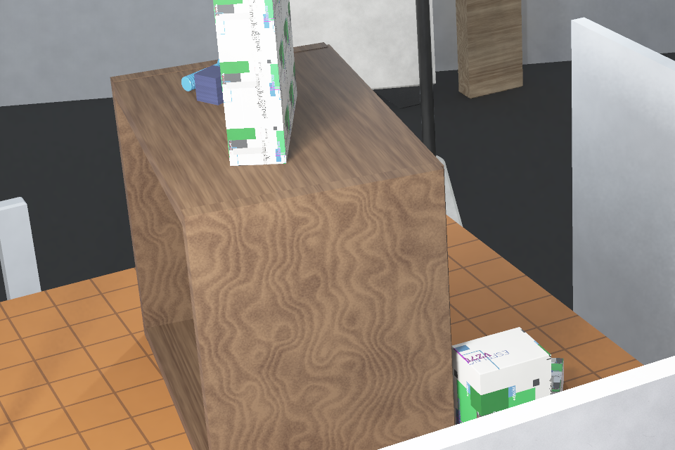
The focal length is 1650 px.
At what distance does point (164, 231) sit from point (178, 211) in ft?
1.230

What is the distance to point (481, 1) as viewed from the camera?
16.080 feet

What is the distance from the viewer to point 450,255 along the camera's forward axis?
2.017 metres

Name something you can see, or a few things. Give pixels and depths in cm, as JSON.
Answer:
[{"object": "cube", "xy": [209, 85], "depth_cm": 165.6}]

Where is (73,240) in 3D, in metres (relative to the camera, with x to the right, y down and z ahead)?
(-0.688, 0.039, 4.304)

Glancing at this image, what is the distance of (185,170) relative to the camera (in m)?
1.515

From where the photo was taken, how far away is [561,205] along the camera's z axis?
14.090ft

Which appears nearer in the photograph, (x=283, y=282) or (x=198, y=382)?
(x=283, y=282)

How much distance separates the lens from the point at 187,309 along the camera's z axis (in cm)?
187.3

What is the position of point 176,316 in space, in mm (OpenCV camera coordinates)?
(-183, 103, 1873)

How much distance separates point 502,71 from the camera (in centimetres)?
502.6

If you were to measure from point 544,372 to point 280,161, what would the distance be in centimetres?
32.1

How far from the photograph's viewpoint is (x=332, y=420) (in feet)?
5.090

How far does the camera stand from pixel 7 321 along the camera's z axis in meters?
1.939

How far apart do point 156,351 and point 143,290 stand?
76 millimetres

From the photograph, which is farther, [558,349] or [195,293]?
[558,349]

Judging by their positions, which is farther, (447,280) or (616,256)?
(616,256)

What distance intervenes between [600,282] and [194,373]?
74.4 cm
